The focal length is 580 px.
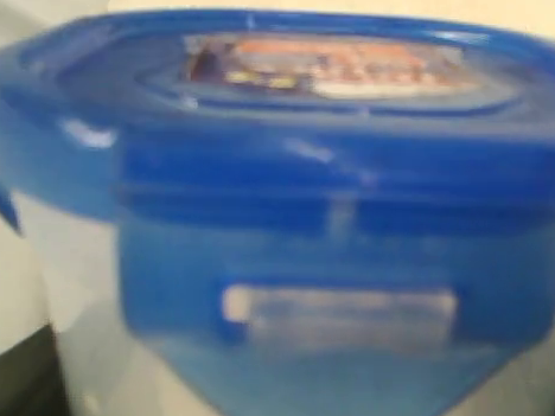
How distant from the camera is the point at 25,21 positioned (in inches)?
24.49

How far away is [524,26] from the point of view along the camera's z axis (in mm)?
252

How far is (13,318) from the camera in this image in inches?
19.58

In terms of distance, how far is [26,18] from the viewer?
0.622 meters

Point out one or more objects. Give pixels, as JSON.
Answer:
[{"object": "clear container", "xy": [116, 397]}]

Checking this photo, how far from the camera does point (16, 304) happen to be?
503 mm
